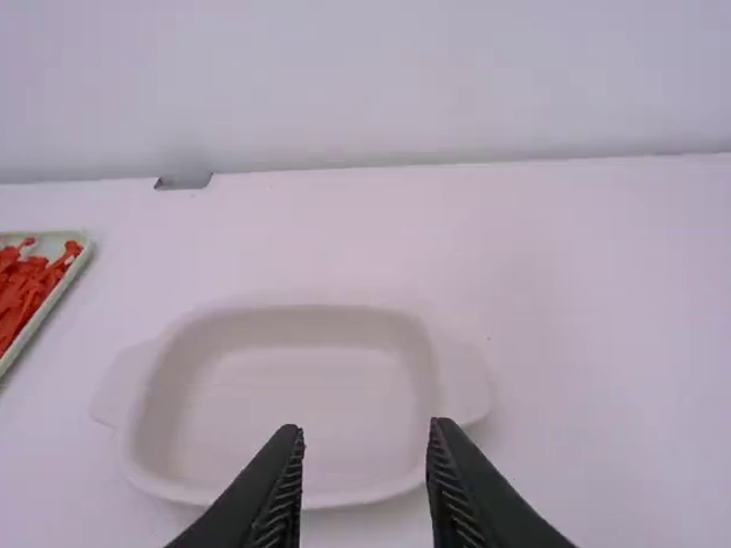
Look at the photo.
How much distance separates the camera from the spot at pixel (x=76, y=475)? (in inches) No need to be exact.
The camera is 11 in from the spot at pixel (x=76, y=475).
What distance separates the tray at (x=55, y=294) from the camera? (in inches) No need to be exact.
15 in, roughly.
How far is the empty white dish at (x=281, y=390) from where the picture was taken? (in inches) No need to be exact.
That's 13 in.
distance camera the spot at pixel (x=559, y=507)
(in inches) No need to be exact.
Roughly 10 in from the viewpoint.
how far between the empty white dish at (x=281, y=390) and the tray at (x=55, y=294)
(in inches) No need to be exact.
They're about 9 in apart.
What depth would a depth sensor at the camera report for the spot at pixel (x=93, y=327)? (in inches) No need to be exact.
Its depth is about 15 in.
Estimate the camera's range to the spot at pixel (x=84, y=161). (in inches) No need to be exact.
Roughly 22 in.
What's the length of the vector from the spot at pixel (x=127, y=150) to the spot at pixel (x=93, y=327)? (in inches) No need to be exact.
11 in or so.
